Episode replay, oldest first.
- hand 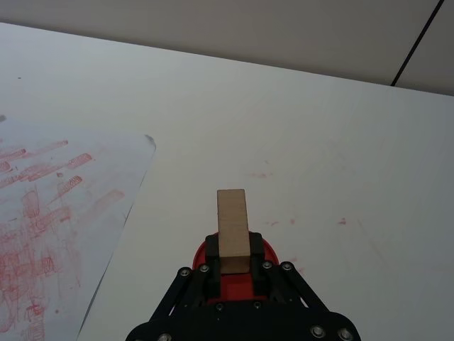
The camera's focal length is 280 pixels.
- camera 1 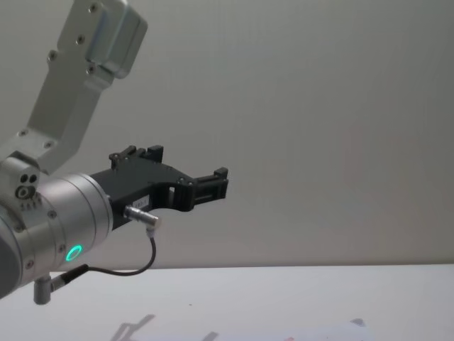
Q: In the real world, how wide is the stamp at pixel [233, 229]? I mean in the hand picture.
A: ~17 mm
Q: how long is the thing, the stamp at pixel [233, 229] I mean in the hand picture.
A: ~48 mm
